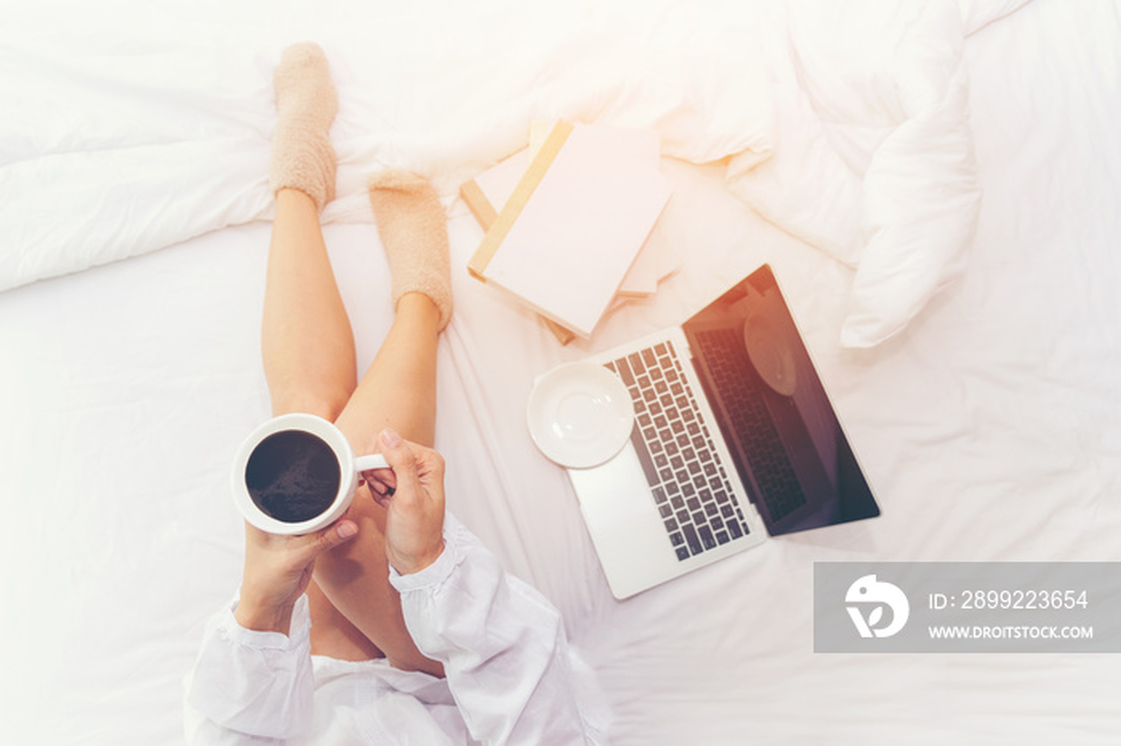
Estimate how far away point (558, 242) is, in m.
0.935
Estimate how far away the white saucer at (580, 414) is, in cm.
93.0
